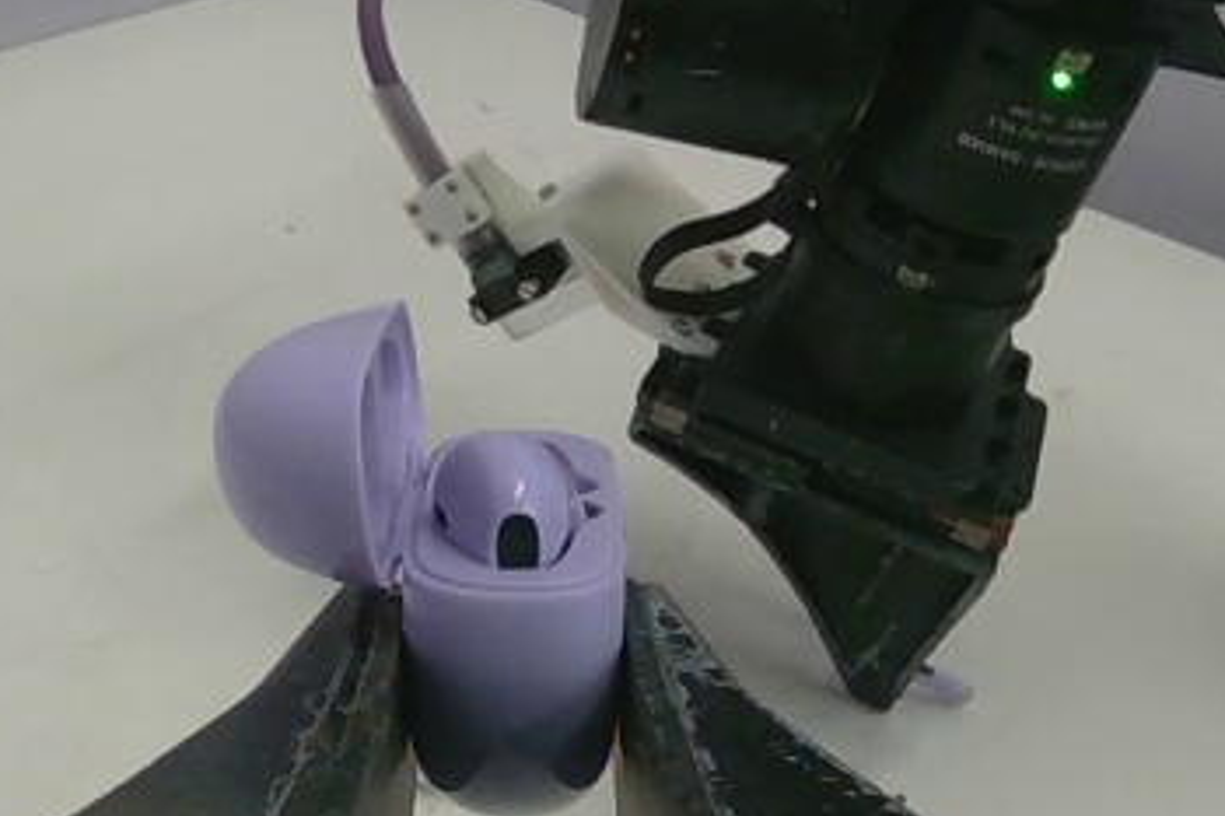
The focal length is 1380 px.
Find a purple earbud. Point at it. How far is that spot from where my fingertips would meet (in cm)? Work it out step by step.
Where the fingertips would meet: pixel (516, 614), depth ≈ 14.9 cm
Purple earbud: pixel (495, 537), depth ≈ 12.0 cm
Forward = object depth - fingertip depth = 12.0 - 14.9 = -2.9 cm
Right of the fingertips ≈ -0.2 cm
Down from the fingertips ≈ -1.0 cm
Straight-line distance = √(forward² + right² + down²) = √((-2.9)² + (-0.2)² + (-1.0)²) = 3.1 cm
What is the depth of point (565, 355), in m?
0.542
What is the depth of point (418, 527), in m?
0.125
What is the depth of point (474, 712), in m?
0.121
